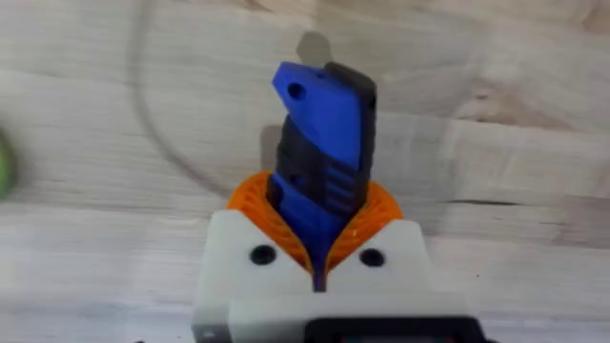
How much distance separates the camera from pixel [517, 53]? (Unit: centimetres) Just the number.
20
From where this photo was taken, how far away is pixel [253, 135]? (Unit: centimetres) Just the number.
22
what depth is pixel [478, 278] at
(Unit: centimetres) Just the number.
29
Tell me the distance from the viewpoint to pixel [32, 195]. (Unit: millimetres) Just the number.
230
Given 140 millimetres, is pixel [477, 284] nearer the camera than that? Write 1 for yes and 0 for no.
0
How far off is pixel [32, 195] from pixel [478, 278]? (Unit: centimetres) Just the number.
33
